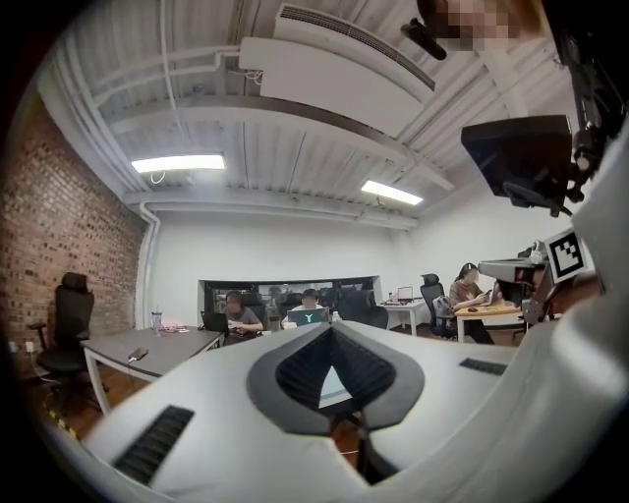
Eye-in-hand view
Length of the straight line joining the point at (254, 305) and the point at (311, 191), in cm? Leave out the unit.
208.1
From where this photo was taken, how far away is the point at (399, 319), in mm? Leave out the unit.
2760
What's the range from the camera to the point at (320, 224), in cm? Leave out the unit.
285.1
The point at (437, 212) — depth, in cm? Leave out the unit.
245.9
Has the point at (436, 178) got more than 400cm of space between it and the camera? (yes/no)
No
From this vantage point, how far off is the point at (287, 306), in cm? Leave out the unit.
194.0
